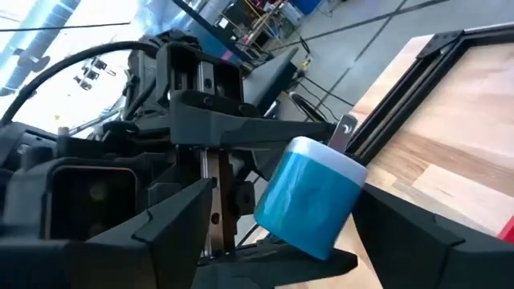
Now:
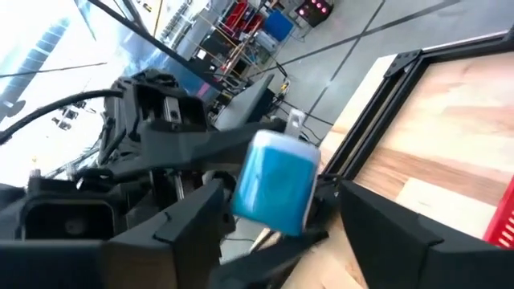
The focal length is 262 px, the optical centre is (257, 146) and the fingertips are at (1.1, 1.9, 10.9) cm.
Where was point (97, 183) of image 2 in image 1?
[123, 136]
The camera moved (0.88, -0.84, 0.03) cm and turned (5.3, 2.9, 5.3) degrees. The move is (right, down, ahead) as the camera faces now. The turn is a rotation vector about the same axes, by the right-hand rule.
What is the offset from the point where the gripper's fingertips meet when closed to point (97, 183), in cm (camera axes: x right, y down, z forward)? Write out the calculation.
Same point in image 1: (123, 136)
Lens distortion: small
Without the rotation = (123, 136) rotated by (-5.3, -2.9, -5.3) degrees = (106, 174)
Shift in x = 106 - 97 = 9 px, too small to triangulate
Depth by eye ≈ 18.8 cm
Right of the camera = (x - centre x) * depth / focal length = (97 - 257) * 18.8 / 262 = -11.5 cm
Down from the camera = (y - centre y) * depth / focal length = (183 - 146) * 18.8 / 262 = 2.7 cm
Offset = (right, down, depth) - fingertips = (-11.5, 2.7, 18.8) - (1.1, 1.9, 10.9) = (-12.6, 0.8, 7.9) cm
Is that point where the fingertips would close? no
